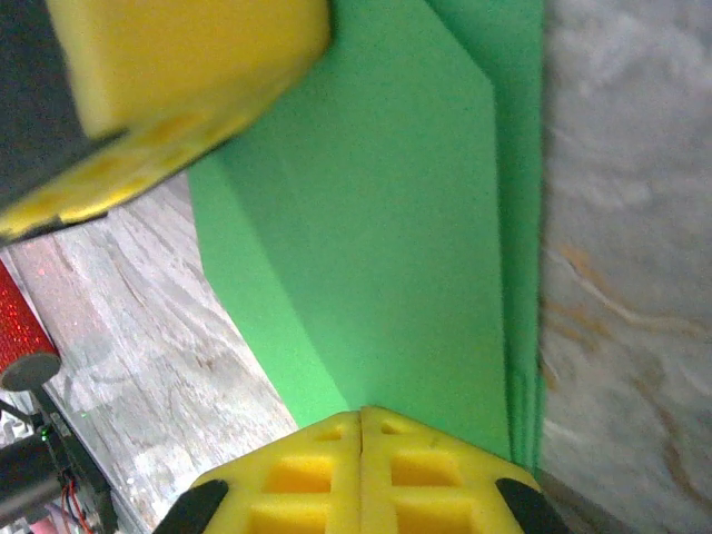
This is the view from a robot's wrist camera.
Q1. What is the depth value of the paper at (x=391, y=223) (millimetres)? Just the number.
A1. 76

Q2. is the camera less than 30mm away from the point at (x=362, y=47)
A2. No.

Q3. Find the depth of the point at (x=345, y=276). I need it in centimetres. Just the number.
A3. 8.8

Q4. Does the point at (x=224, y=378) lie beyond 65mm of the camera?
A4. Yes.

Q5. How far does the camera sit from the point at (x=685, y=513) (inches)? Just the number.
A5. 2.2

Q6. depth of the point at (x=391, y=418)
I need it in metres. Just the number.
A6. 0.084

